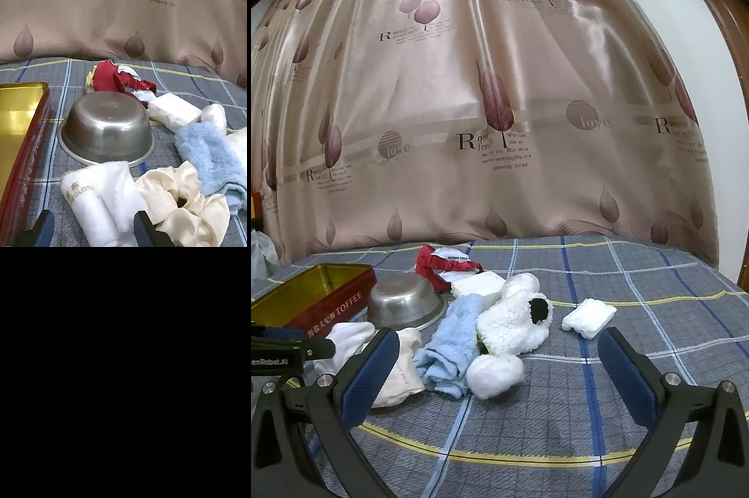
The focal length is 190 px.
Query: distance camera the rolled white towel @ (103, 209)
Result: 12.7 cm.
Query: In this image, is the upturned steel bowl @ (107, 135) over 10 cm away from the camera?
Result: Yes.
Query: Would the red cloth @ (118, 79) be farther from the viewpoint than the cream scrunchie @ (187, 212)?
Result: Yes.
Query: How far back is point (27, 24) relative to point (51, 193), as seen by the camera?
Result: 21.6 cm.
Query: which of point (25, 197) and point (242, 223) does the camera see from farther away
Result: Point (242, 223).
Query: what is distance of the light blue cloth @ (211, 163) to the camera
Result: 19.0 cm.
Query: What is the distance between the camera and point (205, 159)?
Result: 19.6 cm.
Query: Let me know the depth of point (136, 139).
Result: 21.3 cm.
